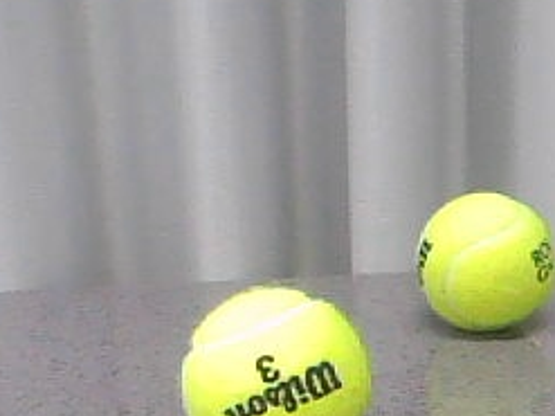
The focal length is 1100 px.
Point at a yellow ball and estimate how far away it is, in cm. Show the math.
Location: (277, 363)
Edges: (188, 353), (363, 411)
Apparent span = sqrt((363 - 188)^2 + (411 - 353)^2) = 184 px
Actual span: about 6.5 cm
Distance from the camera = focal length * actual span / apparent span = 1100 * 6.5 / 184 = 38.9 cm
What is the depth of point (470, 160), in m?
0.685
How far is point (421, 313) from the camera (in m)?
0.592
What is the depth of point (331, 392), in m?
0.377
